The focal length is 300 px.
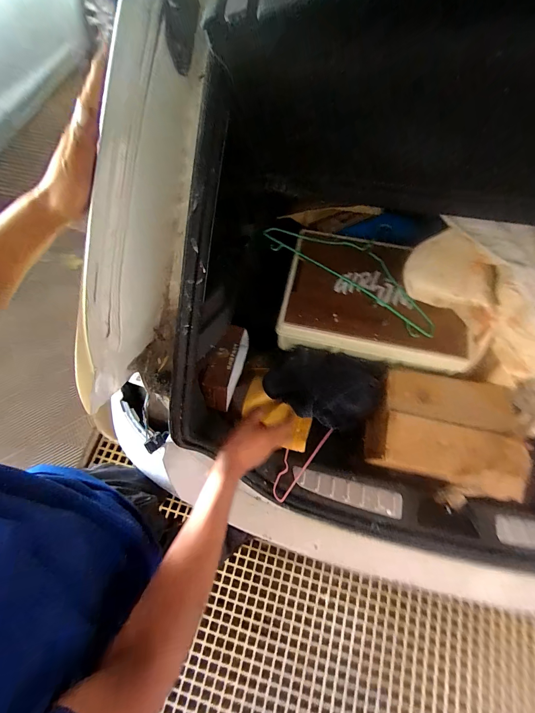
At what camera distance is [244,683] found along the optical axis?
0.919 feet

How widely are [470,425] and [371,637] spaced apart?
1.385ft

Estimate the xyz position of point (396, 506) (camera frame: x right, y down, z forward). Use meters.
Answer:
(0.296, 0.343, 0.679)

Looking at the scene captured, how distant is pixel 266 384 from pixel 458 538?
537mm

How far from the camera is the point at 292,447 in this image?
677 millimetres

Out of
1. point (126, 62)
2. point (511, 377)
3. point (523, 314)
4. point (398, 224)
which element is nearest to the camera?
point (126, 62)

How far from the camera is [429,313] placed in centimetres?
65.8

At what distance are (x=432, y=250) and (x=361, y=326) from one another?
0.644 feet

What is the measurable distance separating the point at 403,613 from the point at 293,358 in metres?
0.51

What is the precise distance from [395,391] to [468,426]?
159 millimetres

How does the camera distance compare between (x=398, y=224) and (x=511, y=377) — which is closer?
(x=511, y=377)

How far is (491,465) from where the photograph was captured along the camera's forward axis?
0.59 meters

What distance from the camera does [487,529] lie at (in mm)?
637

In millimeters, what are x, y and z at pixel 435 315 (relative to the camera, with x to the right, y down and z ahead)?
(369, -90, 651)

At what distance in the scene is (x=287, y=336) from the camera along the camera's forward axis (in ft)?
2.24

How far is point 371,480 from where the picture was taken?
712 millimetres

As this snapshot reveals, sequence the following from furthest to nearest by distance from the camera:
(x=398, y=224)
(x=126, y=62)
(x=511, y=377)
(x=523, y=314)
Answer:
1. (x=398, y=224)
2. (x=511, y=377)
3. (x=523, y=314)
4. (x=126, y=62)

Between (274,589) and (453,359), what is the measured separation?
549 mm

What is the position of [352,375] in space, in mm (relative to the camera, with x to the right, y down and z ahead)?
(196, 43, 686)

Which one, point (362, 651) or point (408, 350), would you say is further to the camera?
point (408, 350)

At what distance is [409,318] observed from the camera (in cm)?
65.6

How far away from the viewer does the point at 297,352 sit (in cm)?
74.3
